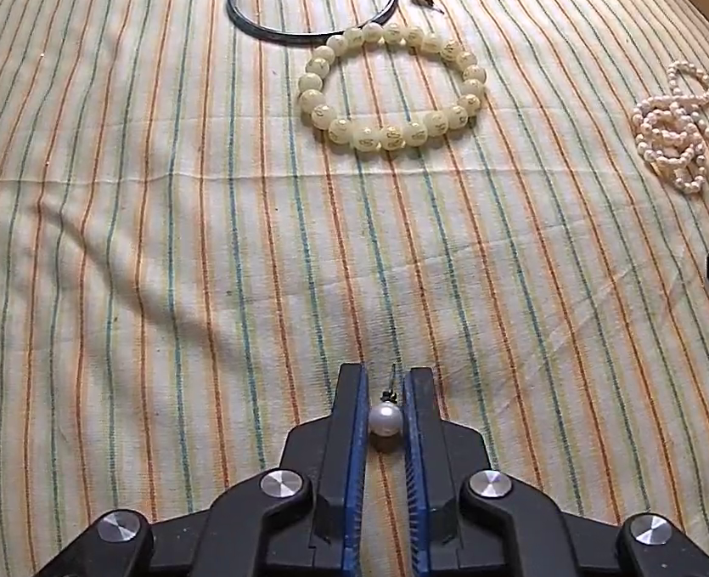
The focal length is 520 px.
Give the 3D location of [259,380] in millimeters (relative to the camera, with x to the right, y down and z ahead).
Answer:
(-23, 22, 124)

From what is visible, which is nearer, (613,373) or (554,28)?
(613,373)

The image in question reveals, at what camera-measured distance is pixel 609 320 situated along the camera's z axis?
0.438 ft

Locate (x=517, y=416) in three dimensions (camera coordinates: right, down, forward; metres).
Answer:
(0.040, 0.032, 0.123)

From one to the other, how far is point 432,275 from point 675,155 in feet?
0.358

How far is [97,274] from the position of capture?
0.131 m

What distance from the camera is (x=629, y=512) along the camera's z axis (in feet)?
0.368

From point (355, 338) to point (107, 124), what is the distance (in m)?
0.107

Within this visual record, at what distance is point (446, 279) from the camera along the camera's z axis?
0.448 ft

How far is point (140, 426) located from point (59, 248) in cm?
5.8

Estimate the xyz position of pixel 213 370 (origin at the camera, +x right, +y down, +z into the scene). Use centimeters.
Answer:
(-3.5, 2.0, 12.4)

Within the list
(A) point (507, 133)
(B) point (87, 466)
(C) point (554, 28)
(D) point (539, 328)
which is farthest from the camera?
(C) point (554, 28)

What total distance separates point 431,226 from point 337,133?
0.131 ft

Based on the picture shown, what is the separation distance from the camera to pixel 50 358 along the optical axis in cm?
12.1

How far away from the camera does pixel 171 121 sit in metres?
0.154

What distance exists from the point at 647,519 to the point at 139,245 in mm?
133

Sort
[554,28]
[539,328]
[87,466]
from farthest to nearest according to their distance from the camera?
[554,28]
[539,328]
[87,466]

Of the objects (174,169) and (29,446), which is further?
(174,169)

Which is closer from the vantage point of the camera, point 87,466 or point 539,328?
point 87,466

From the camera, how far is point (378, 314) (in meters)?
0.132

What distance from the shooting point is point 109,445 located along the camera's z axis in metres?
0.114

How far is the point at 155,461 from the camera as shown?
0.114m

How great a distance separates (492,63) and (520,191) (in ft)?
0.187
